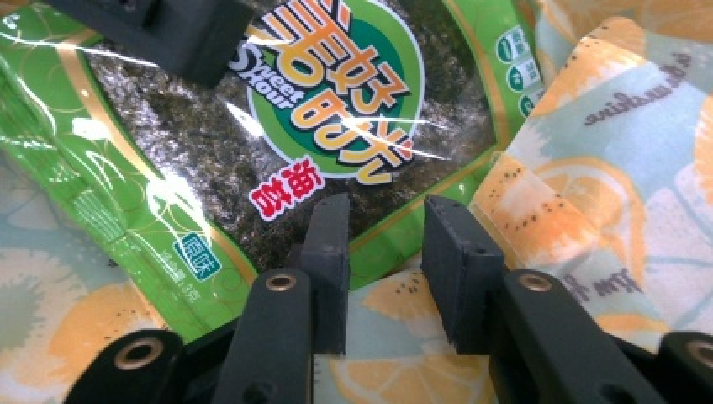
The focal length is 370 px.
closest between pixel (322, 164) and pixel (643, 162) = pixel (643, 162)
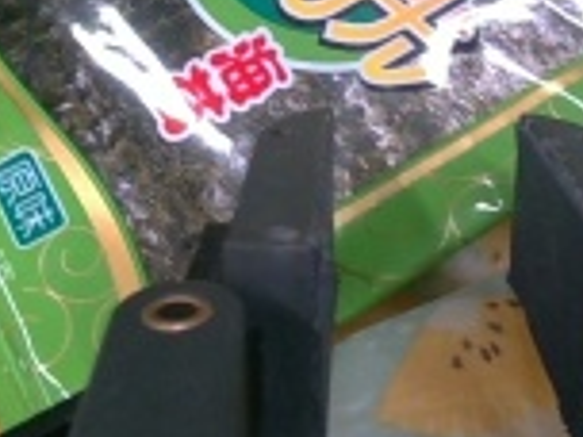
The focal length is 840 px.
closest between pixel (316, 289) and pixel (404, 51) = pixel (316, 289)
